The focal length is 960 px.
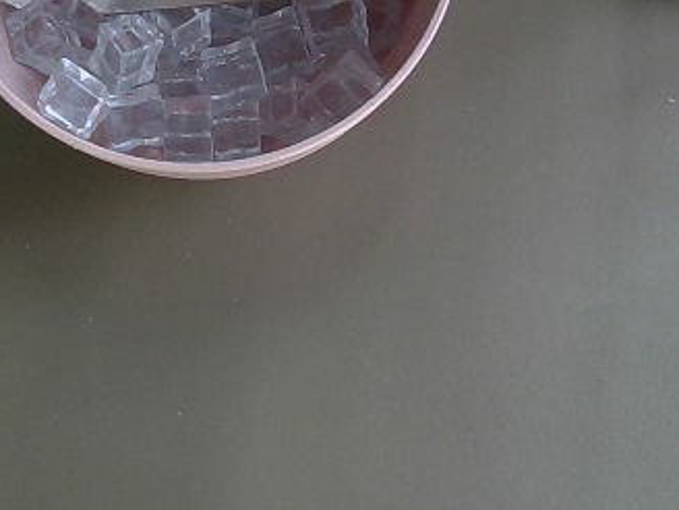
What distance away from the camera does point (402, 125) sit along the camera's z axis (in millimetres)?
443

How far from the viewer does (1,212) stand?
42.4 centimetres

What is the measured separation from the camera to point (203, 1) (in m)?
0.371

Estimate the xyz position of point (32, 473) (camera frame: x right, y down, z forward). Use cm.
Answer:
(-13.1, 9.3, 40.4)

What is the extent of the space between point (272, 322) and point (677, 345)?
0.179 m

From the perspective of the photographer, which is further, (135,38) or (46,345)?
(46,345)

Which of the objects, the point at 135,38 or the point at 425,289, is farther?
the point at 425,289

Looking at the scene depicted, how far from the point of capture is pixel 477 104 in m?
0.447

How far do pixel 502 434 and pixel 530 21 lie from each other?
0.630ft

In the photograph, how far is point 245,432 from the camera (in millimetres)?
413

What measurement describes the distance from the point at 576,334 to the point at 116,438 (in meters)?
0.206

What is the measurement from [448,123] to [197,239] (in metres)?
0.127

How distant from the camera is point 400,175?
439mm

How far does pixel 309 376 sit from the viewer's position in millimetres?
420

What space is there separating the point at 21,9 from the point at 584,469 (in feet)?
0.990

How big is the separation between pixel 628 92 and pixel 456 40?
0.083 meters

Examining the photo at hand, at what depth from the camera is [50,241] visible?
423mm

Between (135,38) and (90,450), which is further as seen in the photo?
(90,450)

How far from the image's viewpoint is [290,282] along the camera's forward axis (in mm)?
427

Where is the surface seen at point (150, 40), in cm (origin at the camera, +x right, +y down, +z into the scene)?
(-7.7, -8.7, 38.1)

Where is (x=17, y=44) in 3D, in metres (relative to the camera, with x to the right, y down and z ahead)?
(-0.125, -0.082, 0.364)
